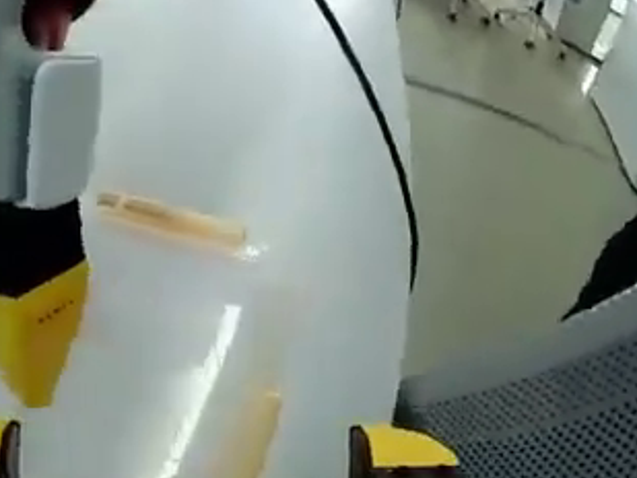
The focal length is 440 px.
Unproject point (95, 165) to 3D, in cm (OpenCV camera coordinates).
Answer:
(-14.6, -4.9, 26.1)

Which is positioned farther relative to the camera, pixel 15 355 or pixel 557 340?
pixel 557 340

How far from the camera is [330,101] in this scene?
34.7 centimetres

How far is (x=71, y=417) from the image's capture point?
17.2cm

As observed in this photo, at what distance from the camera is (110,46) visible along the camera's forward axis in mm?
343

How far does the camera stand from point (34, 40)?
66mm

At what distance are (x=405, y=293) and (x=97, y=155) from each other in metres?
0.220

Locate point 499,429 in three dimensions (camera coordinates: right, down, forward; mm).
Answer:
(89, 85, 176)

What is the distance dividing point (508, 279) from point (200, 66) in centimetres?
136.6

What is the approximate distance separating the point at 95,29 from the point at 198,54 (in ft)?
0.395

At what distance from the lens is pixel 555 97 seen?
7.484 feet

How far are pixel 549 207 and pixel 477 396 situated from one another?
1781 millimetres

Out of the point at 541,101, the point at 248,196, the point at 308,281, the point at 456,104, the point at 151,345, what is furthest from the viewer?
the point at 541,101

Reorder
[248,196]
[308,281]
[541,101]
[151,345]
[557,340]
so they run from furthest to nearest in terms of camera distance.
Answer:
[541,101], [248,196], [308,281], [151,345], [557,340]

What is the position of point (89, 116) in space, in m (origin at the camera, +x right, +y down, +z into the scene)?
(-0.046, -0.026, 0.078)

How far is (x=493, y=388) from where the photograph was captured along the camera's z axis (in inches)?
7.25

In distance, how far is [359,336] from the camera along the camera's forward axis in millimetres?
235

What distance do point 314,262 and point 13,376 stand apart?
7.25 inches

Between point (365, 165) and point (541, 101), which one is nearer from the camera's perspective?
point (365, 165)

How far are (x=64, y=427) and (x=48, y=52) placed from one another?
17.7 cm

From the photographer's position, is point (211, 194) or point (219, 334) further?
point (211, 194)

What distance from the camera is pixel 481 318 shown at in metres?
1.323

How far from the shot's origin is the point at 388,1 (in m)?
0.507
